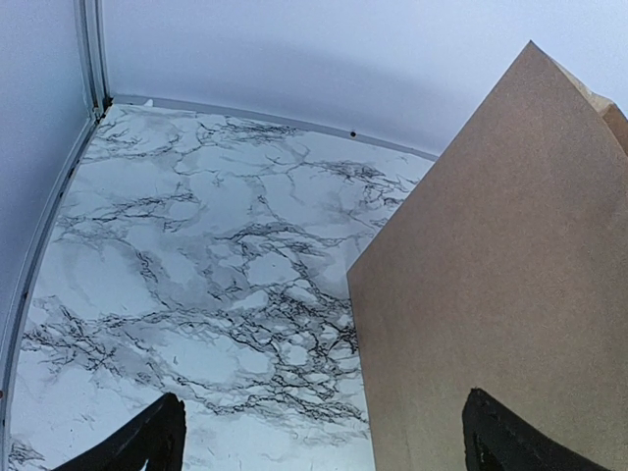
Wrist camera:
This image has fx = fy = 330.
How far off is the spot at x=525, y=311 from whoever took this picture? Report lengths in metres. about 0.154 meters
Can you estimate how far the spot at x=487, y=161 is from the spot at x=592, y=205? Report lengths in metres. about 0.076 meters
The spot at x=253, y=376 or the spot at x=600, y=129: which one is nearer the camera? the spot at x=600, y=129
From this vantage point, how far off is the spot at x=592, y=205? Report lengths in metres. about 0.119 meters
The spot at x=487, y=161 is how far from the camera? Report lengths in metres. about 0.183 meters
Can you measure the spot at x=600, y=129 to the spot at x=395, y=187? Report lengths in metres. about 0.387 meters
